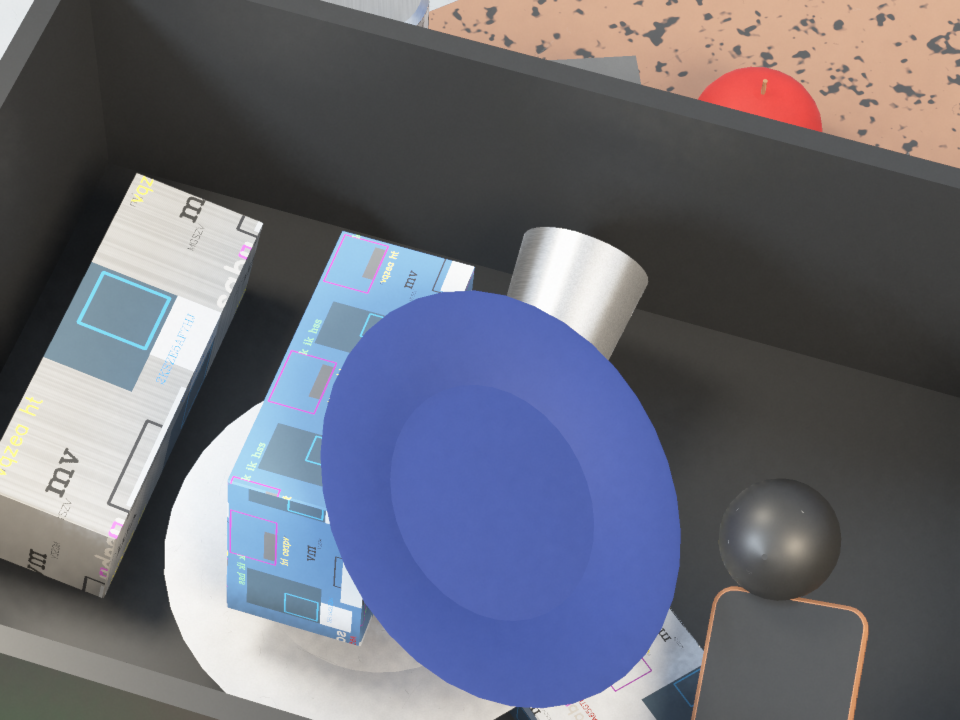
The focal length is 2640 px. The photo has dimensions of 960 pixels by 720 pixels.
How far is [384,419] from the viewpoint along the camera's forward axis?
1.167 metres

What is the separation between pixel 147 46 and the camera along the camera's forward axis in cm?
140.3

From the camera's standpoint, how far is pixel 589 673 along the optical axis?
3.865ft

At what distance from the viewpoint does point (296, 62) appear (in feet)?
4.512

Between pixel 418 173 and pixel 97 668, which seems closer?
pixel 97 668

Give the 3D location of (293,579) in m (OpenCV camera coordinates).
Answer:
(-0.085, 0.100, 1.198)

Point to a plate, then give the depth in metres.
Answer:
[500,499], 1.194 metres

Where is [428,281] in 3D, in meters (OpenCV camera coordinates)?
(-0.024, -0.037, 1.244)

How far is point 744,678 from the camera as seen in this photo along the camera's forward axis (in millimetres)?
1227

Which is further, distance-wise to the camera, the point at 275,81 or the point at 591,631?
the point at 275,81

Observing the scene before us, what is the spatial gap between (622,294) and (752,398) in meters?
0.120

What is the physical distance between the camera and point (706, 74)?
5.110 feet

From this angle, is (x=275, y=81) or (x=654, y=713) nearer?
(x=654, y=713)

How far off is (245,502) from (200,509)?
0.414ft

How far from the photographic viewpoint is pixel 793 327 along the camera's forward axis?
1.423 meters

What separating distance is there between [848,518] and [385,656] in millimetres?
274

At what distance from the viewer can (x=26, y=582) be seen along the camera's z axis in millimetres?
1339

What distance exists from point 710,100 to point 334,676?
417 millimetres
